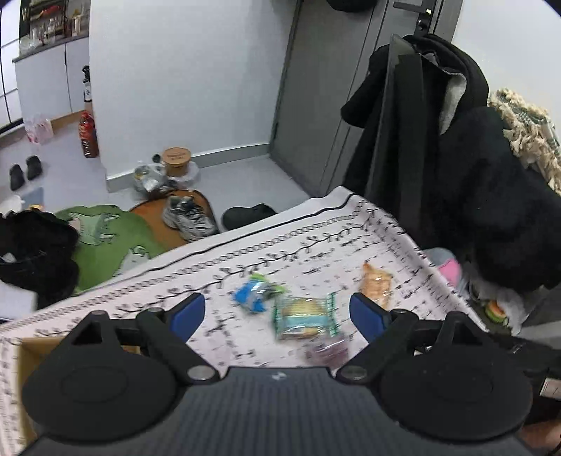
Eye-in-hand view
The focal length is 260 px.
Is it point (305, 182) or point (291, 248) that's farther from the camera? point (305, 182)
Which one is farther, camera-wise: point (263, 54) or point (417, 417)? point (263, 54)
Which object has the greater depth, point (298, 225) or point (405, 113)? point (298, 225)
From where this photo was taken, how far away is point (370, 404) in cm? 4.7 cm
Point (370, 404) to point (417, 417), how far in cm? 1.2 cm
